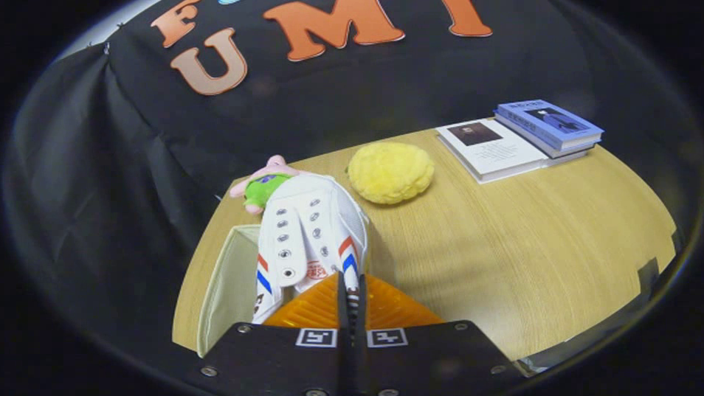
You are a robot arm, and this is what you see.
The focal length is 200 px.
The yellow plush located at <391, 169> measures 150 mm across.
